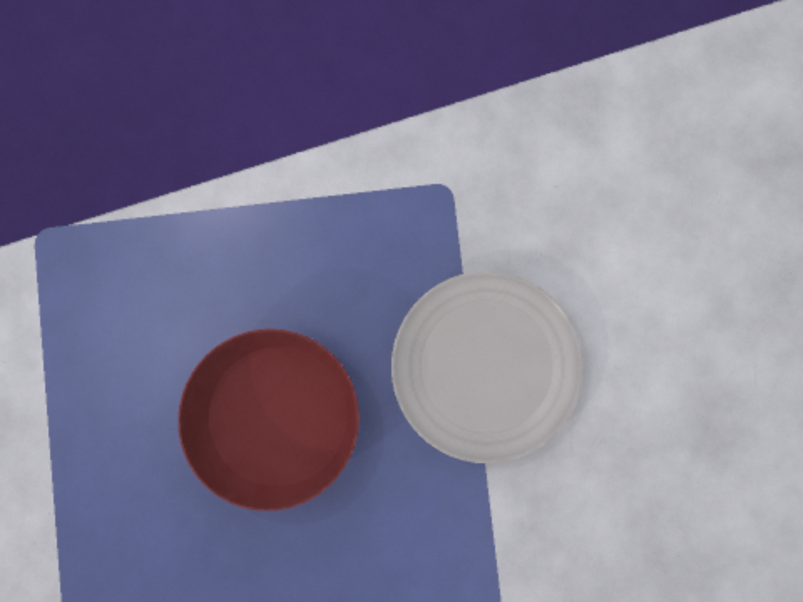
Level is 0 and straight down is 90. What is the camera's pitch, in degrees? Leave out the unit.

84

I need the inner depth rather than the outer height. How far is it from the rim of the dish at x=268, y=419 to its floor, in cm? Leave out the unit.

3.2

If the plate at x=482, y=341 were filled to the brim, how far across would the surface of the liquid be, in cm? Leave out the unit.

14.8

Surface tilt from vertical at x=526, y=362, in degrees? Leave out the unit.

90

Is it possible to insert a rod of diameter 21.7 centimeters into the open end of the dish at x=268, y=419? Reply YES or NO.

NO.

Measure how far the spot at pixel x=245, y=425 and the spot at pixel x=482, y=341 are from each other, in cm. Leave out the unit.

20.0

